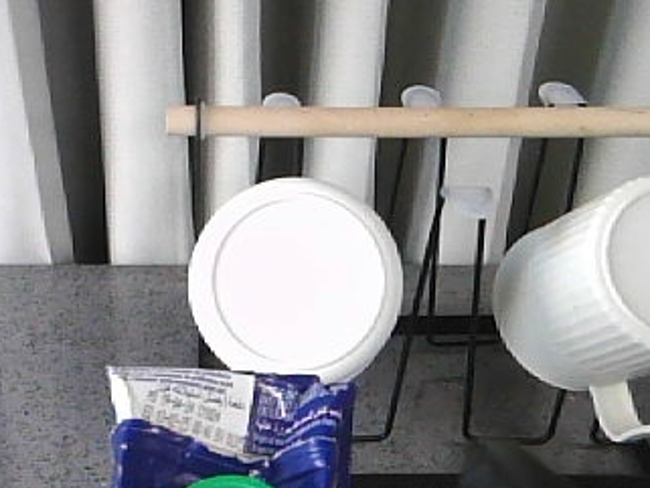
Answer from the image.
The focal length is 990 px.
farther from camera: the surface at (438, 67) or the surface at (276, 331)?
The surface at (438, 67).
farther from camera: the surface at (205, 286) or the surface at (636, 173)?
The surface at (636, 173).
farther from camera: the surface at (361, 55) or the surface at (199, 296)?
The surface at (361, 55).
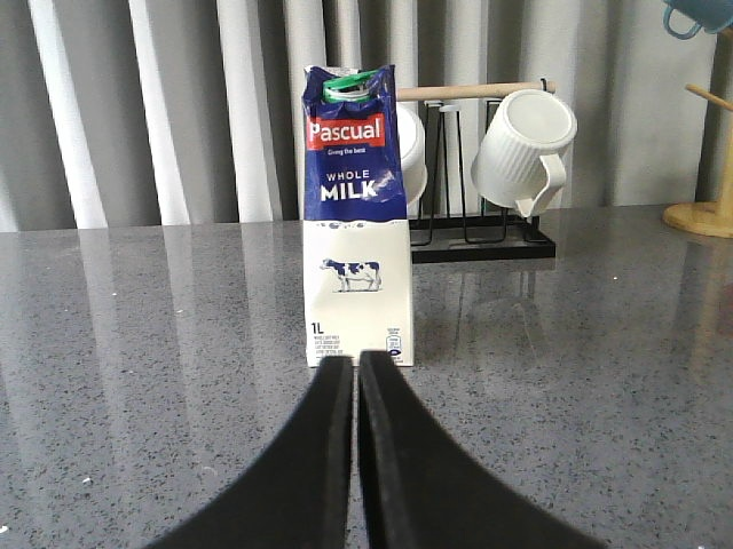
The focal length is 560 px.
farther from camera: the surface at (314, 158) or the surface at (69, 327)?
The surface at (69, 327).
farther from camera: the surface at (394, 419) or the surface at (624, 431)?
The surface at (624, 431).
farther from camera: the surface at (685, 419) or the surface at (431, 324)?
The surface at (431, 324).
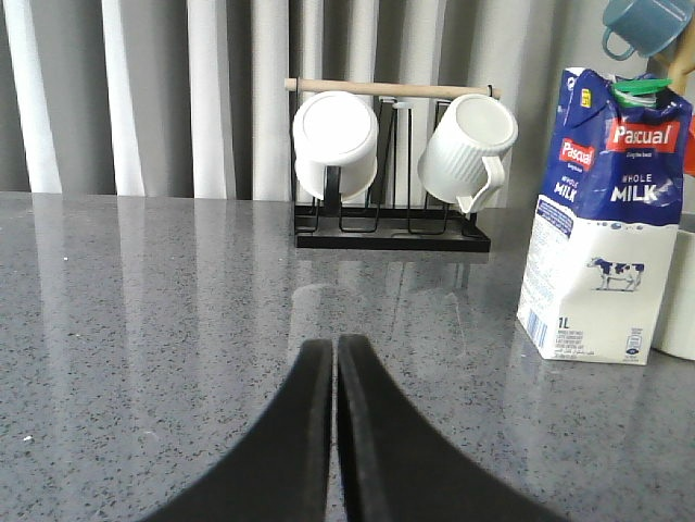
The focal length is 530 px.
farther from camera: the surface at (389, 289) or the surface at (328, 238)?
The surface at (328, 238).
farther from camera: the surface at (185, 447) or the surface at (178, 335)?
The surface at (178, 335).
farther from camera: the surface at (21, 303) or the surface at (101, 235)?
The surface at (101, 235).
